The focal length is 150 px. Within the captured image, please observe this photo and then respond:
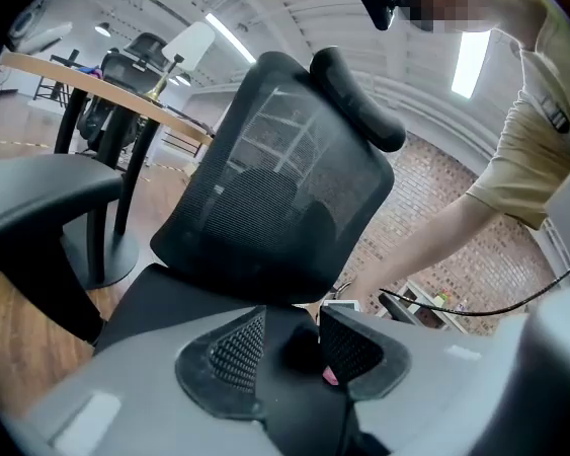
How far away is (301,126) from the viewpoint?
29.7cm

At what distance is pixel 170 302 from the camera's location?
9.14 inches

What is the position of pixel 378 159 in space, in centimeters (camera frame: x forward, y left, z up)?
(40.5, -28.5, 21.4)

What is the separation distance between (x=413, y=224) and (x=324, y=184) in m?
1.77

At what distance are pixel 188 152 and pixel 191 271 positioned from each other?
14.262 ft

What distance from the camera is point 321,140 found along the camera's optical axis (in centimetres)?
32.3

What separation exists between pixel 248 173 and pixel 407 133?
2.40 m

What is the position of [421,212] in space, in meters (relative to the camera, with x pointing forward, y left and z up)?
(1.402, -1.582, 0.199)

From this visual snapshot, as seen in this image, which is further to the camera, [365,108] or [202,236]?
[365,108]

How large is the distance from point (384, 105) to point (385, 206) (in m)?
1.56

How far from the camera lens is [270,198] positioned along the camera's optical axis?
29.9 centimetres

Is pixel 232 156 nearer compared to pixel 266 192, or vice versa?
pixel 232 156

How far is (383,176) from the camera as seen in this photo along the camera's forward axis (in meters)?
0.42

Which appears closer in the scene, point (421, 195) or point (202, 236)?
point (202, 236)

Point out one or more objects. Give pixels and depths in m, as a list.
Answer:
- seat (167, 294): 0.242 m

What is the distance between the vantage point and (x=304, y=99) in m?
0.29

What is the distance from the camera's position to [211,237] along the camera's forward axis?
0.921ft

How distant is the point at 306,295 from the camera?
1.397 ft
